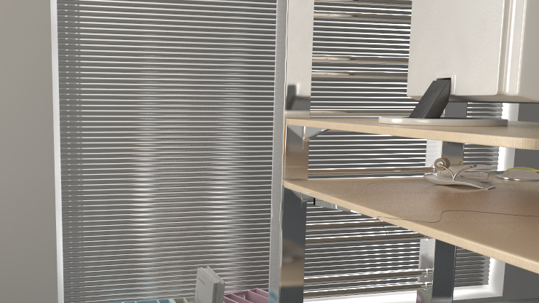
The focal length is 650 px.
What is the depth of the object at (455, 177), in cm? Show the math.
Endpoints: (423, 176), (494, 186)
Physical size ≈ 17.5 cm
Size in pixels = sqrt((494 - 423)^2 + (186 - 176)^2) = 72 px
Depth = focal length * physical size / size in pixels = 650 * 17.5 / 72 = 158.0 cm
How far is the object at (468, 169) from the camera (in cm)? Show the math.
Endpoints: (434, 173), (492, 178)
Physical size ≈ 15.0 cm
Size in pixels = sqrt((492 - 434)^2 + (178 - 173)^2) = 58 px
Depth = focal length * physical size / size in pixels = 650 * 15.0 / 58 = 168.1 cm
